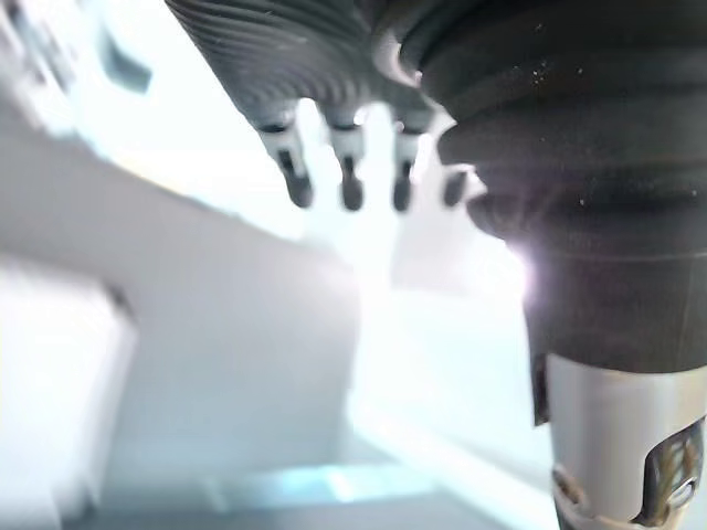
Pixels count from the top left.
Query: Camera distance of the spot at pixel x=534, y=374 in meters? Tell me briefly.
Result: Around 0.074 metres.
Query: How far away does the spot at pixel x=601, y=489 sit from the point where this was shot in meters? Tell me briefly.
Result: I'd say 0.067 metres.
Query: How far from the spot at pixel x=544, y=151 is the spot at pixel x=325, y=109 in meters? Tell me briefly.
Result: ~0.053 metres
Query: The spot at pixel x=345, y=72 — depth in meters? Tell me briefly.
Result: 0.067 metres.
Query: What's the z-distance of the spot at pixel x=662, y=506 from the camera in meters? Tell me briefly.
Result: Around 0.064 metres.
Query: depth from camera for the spot at pixel x=73, y=112
Report lengths in meters. Tell me briefly.
Result: 0.334 metres or so.
